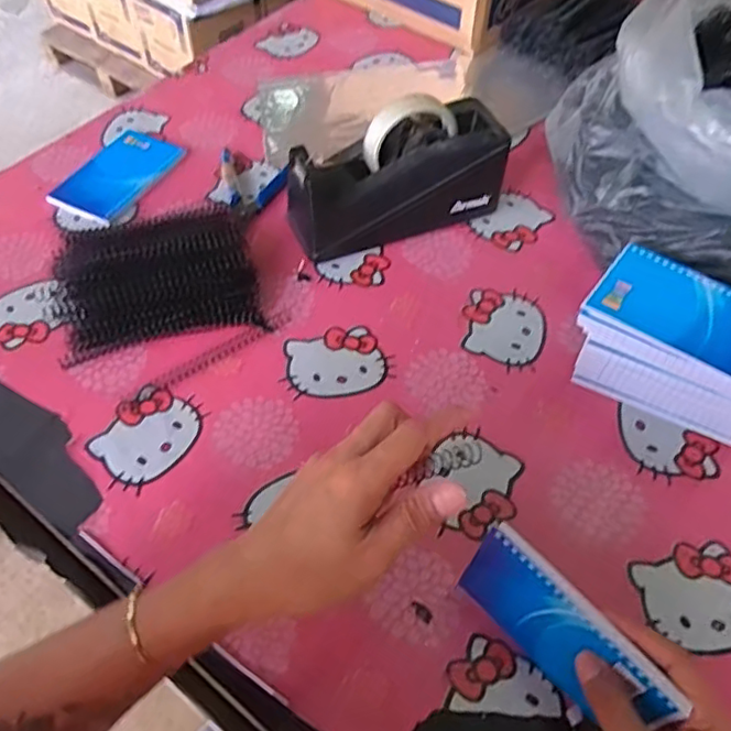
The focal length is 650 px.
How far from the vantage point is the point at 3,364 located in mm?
551

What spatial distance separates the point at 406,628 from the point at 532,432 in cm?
18.3

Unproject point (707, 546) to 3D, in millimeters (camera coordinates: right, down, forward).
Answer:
(244, 129, 461)

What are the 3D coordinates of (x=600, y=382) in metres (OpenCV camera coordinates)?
(0.193, 0.014, 0.530)

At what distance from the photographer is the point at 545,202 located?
68.6 cm

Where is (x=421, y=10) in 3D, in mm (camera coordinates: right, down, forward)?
(75, -479, 870)

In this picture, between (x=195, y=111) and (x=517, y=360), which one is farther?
(x=195, y=111)

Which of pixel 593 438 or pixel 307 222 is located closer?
pixel 593 438

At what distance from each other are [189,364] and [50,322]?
0.13 meters

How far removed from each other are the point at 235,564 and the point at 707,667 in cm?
31.2

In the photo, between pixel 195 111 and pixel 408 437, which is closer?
pixel 408 437

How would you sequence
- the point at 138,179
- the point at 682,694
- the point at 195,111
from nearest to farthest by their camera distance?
the point at 682,694 < the point at 138,179 < the point at 195,111

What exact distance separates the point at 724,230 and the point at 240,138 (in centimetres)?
51.7

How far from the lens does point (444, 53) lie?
0.88 meters

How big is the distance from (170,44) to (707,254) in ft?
7.06

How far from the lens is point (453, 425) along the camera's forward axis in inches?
14.14

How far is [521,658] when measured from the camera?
16.40 inches

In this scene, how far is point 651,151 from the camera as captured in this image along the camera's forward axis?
0.54 meters

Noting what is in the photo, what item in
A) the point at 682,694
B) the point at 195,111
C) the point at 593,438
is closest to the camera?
the point at 682,694

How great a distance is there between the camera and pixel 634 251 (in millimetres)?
516

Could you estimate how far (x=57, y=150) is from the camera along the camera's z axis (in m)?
0.73

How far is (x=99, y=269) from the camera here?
555 mm

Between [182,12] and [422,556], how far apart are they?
2.18 meters
